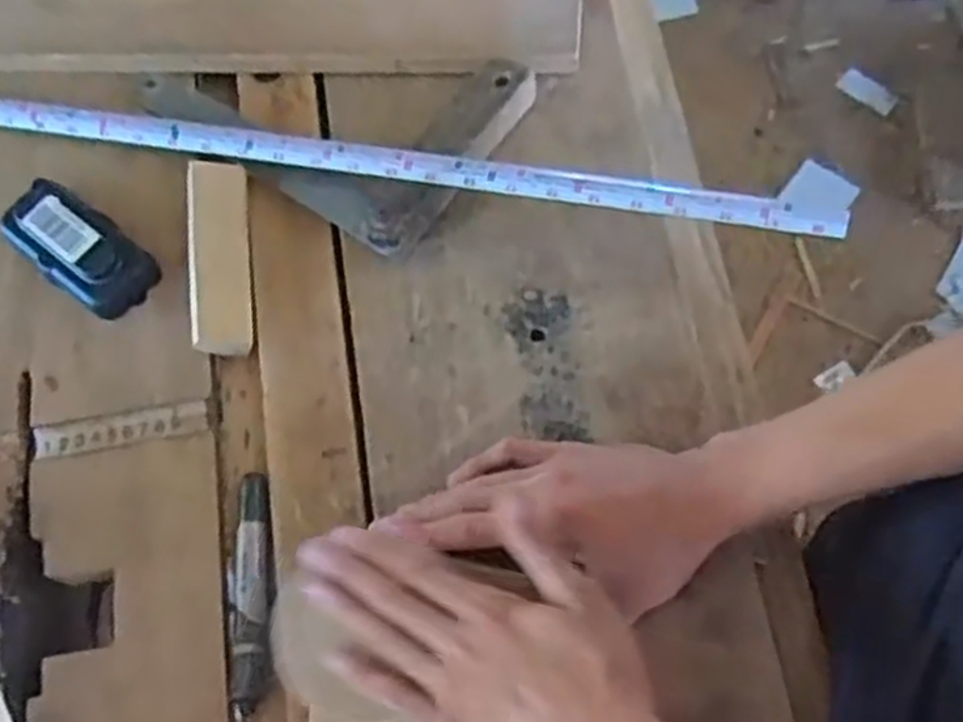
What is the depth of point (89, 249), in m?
0.578
